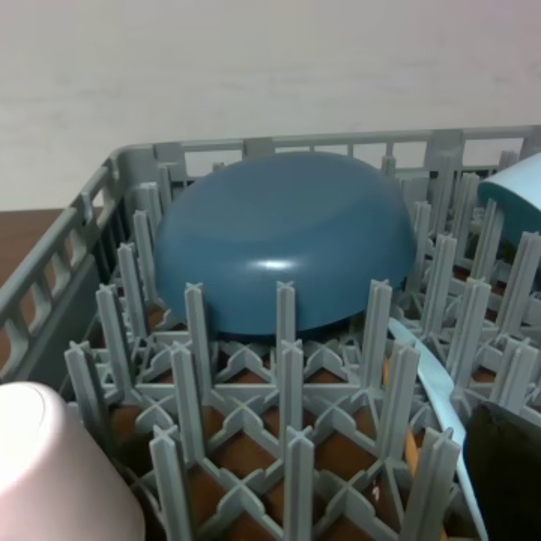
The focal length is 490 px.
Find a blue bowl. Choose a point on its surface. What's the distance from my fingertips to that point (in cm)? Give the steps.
Where the fingertips would meet: pixel (215, 447), depth ≈ 9.5 cm
Blue bowl: pixel (296, 218), depth ≈ 31.6 cm
Ahead = object depth - fingertip depth = 31.6 - 9.5 = 22.1 cm
Right of the fingertips ≈ 5.2 cm
Down from the fingertips ≈ -6.7 cm
Total distance = √(ahead² + right² + down²) = √(22.1² + 5.2² + (-6.7)²) = 23.7 cm
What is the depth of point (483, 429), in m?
0.09
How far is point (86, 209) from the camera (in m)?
0.40
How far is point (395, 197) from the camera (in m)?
0.33
